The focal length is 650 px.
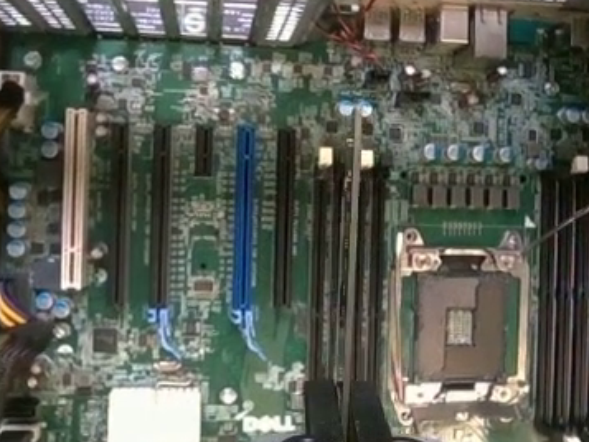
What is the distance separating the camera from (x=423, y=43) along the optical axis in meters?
0.334

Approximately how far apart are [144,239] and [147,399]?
79 millimetres

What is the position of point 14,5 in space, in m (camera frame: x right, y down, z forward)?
(-0.119, -0.091, 0.271)

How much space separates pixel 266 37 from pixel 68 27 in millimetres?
95

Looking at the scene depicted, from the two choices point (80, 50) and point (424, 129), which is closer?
point (80, 50)

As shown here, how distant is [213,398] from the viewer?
33.2 cm

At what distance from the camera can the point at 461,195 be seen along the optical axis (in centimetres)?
34.1

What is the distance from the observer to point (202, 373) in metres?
0.331

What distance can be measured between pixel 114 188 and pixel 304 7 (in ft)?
0.413

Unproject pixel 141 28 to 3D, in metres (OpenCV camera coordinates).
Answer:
(-0.074, -0.092, 0.309)

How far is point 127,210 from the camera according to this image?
1.039 feet

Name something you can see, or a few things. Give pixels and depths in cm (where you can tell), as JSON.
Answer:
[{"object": "square silver processor socket", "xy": [461, 325], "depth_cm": 34.7}, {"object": "green motherboard", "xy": [193, 347], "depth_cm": 33.0}, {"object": "ram", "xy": [355, 248]}]

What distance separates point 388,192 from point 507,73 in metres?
0.092

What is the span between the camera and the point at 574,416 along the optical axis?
35.3cm

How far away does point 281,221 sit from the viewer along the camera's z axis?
326 mm

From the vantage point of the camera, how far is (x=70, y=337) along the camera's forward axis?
12.68 inches

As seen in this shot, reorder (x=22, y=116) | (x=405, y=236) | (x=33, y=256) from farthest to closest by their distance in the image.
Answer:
1. (x=405, y=236)
2. (x=33, y=256)
3. (x=22, y=116)
